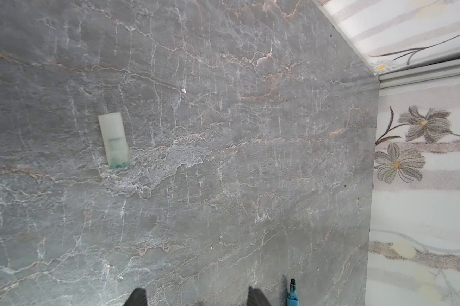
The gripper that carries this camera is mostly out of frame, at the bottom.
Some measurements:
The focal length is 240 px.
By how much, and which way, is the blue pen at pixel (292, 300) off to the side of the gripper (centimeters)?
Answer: right by 13.6
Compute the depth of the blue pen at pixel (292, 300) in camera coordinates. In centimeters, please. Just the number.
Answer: 32.6
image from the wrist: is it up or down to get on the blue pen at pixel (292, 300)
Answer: down
